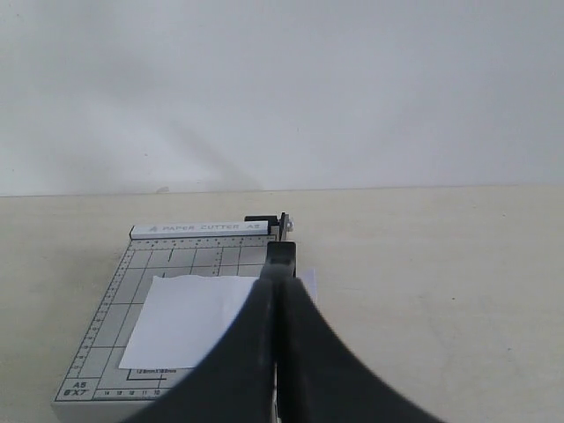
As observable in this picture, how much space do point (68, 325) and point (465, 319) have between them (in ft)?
1.326

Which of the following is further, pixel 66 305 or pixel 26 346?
pixel 66 305

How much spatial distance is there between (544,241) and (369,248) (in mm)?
206

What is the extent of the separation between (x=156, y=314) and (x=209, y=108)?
0.288 metres

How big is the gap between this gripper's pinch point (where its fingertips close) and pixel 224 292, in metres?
0.324

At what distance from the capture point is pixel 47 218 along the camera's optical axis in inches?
24.72

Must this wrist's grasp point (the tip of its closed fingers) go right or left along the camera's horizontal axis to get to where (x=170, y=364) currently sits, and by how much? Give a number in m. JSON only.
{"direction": "left", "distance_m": 0.090}

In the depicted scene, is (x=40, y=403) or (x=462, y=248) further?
(x=462, y=248)

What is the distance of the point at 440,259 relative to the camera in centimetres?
50.7

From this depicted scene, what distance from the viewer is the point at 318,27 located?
52.2 centimetres

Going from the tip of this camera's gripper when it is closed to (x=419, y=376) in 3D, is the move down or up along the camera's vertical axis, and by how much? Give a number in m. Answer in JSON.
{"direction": "down", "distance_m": 0.132}

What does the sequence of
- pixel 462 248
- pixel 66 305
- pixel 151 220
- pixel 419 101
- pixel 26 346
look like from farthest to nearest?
pixel 151 220
pixel 419 101
pixel 462 248
pixel 66 305
pixel 26 346

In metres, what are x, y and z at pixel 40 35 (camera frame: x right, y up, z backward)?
(-0.296, 0.189, -0.549)

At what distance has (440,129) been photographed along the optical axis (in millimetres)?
587

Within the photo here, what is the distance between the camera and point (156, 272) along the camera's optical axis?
463 millimetres

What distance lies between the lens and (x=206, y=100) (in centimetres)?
58.4

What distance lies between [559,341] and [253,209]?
380mm

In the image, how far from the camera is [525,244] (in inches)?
20.51

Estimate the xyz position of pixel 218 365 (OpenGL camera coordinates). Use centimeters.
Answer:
(-1.0, -3.1, -7.6)

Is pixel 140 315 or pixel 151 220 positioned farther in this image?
pixel 151 220

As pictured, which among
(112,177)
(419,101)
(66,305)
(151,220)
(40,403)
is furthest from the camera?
(112,177)

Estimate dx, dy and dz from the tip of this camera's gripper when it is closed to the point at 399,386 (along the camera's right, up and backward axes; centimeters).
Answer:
(10.5, -13.8, -25.9)

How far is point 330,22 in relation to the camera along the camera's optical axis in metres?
0.518

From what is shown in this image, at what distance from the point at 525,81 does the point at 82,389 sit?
581mm

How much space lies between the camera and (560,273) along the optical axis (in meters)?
0.479

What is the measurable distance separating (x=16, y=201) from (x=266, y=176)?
15.20 inches

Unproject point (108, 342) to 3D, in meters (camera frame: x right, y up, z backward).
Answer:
(-0.150, -0.138, -0.390)
